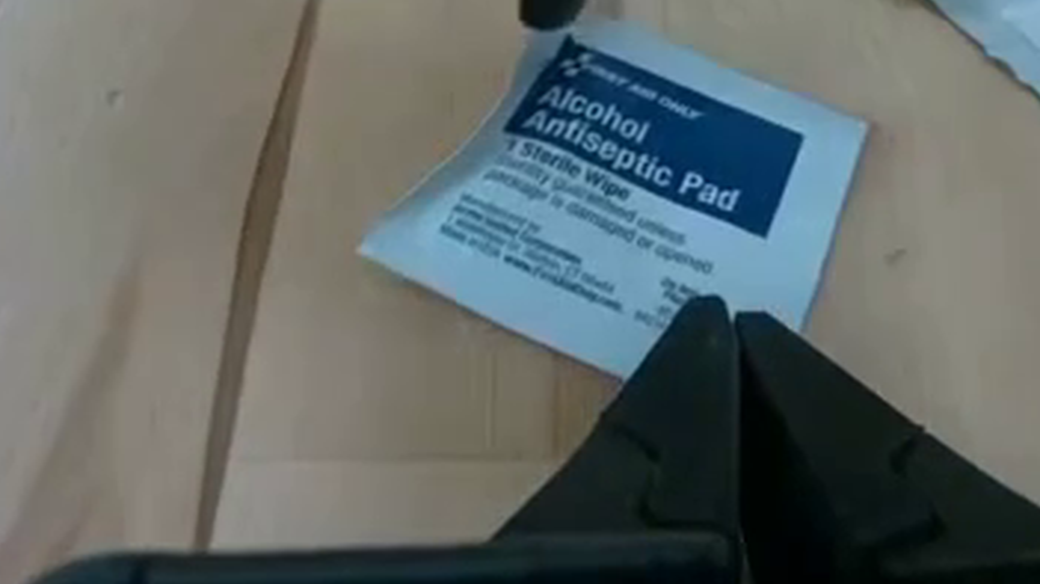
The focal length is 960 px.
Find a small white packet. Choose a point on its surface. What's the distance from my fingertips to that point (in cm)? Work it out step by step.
Where the fingertips would meet: pixel (743, 350), depth ≈ 11.0 cm
Small white packet: pixel (641, 188), depth ≈ 12.5 cm
Ahead = object depth − fingertip depth = 12.5 − 11.0 = 1.5 cm
Right of the fingertips ≈ -1.2 cm
Down from the fingertips ≈ -1.8 cm
Straight-line distance = √(ahead² + right² + down²) = √(1.5² + (-1.2)² + (-1.8)²) = 2.6 cm
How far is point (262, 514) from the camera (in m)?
0.096
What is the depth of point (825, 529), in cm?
6.9
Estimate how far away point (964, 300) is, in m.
0.123
